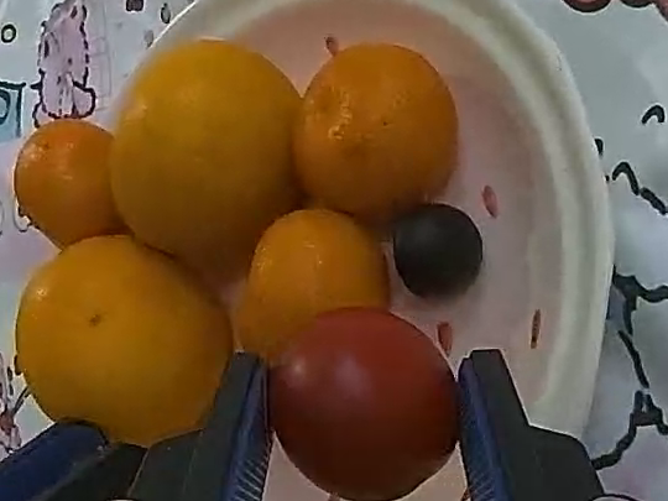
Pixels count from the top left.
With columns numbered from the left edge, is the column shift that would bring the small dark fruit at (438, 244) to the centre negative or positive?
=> Negative.
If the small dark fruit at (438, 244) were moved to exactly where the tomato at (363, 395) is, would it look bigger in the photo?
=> Yes.
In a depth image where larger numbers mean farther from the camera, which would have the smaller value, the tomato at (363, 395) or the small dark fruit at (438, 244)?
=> The tomato.
